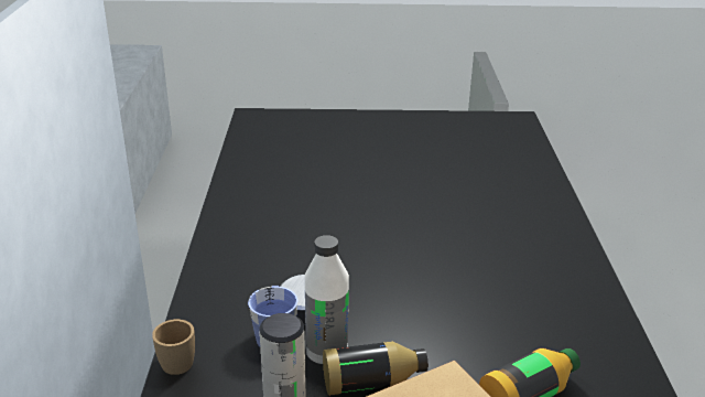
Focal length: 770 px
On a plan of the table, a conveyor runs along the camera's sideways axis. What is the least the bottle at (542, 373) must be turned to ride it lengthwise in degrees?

33 degrees

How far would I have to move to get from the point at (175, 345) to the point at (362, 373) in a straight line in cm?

24 centimeters

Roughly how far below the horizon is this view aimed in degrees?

30 degrees

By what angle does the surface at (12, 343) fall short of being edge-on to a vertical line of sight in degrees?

0 degrees

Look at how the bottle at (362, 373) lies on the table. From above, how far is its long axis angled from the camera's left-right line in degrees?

11 degrees

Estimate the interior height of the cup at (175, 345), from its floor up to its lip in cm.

5 centimeters

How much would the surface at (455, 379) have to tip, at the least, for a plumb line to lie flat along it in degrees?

90 degrees

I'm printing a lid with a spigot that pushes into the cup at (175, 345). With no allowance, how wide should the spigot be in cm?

5 centimeters

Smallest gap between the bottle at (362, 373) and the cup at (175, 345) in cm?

17 centimeters

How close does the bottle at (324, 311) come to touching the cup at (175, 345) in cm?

15 centimeters

